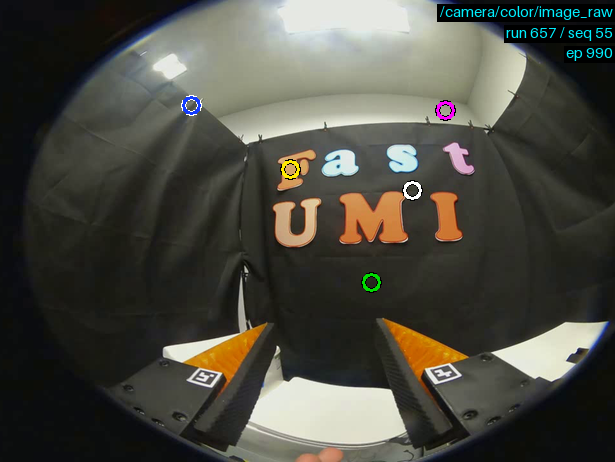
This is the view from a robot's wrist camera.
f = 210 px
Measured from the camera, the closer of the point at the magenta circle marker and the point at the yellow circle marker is the point at the yellow circle marker.
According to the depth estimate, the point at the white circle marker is 111.9cm from the camera.
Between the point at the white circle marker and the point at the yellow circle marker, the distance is 86.8cm.
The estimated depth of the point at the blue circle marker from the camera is 104.1cm.
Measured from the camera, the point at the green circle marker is 107.6cm away.
